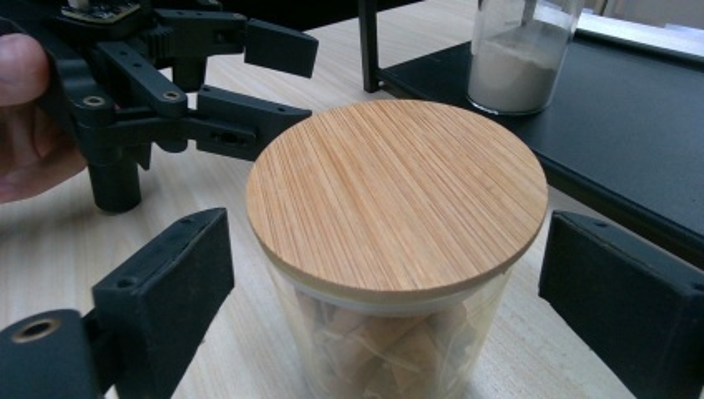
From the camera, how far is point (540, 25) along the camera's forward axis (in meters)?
0.225

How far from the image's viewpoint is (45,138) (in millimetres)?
201

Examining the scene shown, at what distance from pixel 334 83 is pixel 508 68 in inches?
6.40

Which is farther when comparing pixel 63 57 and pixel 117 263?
pixel 117 263

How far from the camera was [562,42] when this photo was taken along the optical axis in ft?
0.777

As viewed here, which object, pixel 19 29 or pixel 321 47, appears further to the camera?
pixel 321 47

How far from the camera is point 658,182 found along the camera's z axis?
0.188 m

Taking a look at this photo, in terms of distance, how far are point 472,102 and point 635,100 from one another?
11.2cm

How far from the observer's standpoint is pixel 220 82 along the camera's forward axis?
0.366 metres

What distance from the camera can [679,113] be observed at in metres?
0.238

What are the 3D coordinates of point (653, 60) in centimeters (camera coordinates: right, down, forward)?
(25.7, -11.9, 30.7)

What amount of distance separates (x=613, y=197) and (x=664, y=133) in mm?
79

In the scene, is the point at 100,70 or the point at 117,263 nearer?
the point at 100,70

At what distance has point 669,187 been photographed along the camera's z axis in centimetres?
18.5

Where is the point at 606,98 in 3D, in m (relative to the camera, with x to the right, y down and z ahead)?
(0.185, -0.074, 0.261)

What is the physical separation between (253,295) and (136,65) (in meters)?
0.123

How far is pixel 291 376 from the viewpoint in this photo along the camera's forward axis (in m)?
0.149

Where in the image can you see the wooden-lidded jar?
(397, 195)
